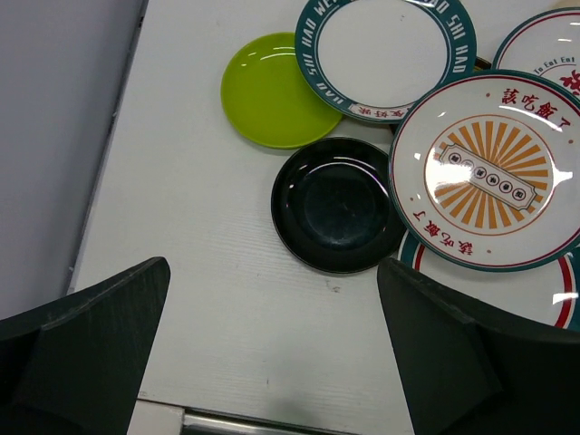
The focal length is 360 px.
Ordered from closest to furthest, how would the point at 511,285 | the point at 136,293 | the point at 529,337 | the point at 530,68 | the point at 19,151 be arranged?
1. the point at 529,337
2. the point at 136,293
3. the point at 19,151
4. the point at 511,285
5. the point at 530,68

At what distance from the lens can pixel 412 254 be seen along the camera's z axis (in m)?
0.366

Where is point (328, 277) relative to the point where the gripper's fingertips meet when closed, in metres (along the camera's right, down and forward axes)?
(0.050, 0.041, 0.232)

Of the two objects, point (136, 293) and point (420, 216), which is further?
point (420, 216)

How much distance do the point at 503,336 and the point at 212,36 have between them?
48.5cm

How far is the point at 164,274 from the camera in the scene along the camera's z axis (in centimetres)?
14.5

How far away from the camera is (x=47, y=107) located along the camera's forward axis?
368 millimetres

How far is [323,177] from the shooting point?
15.51 inches

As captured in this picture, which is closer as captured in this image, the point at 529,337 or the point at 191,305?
the point at 529,337

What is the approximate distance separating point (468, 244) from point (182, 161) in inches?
12.78

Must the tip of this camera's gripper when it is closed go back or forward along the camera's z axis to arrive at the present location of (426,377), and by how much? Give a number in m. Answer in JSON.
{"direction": "back", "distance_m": 0.051}

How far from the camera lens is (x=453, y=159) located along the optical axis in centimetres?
36.0

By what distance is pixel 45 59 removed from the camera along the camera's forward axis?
35.9 cm

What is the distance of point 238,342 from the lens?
0.373 metres

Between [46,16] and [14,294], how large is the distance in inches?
11.18

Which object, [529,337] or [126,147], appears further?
[126,147]

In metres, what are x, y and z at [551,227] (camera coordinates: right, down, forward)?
(0.251, 0.004, 0.332)

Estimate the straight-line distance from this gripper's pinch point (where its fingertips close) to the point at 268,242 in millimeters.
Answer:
244

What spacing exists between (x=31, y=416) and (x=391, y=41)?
1.485 feet

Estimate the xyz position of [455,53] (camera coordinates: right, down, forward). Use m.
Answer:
(0.188, -0.190, 0.390)

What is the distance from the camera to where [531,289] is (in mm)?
365

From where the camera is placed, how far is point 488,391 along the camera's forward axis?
0.222 ft

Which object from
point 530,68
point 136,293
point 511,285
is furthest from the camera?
point 530,68

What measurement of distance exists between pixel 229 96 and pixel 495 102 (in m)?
0.286

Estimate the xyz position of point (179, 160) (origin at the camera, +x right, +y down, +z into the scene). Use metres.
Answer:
(-0.127, -0.074, 0.419)

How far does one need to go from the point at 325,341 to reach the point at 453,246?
160 millimetres

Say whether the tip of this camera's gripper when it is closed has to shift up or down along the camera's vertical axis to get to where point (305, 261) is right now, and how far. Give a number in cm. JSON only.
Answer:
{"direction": "down", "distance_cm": 2.3}
